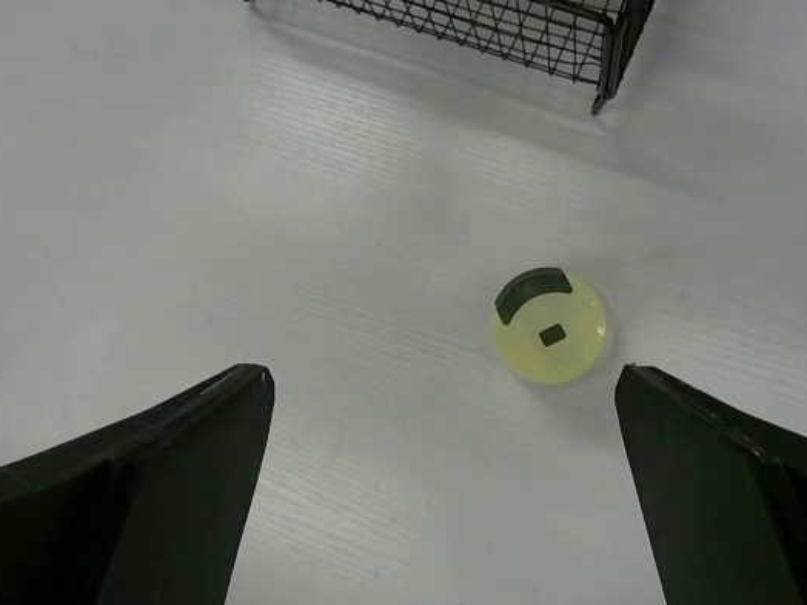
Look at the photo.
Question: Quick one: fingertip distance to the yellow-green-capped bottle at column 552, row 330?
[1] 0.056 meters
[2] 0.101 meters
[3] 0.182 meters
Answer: 2

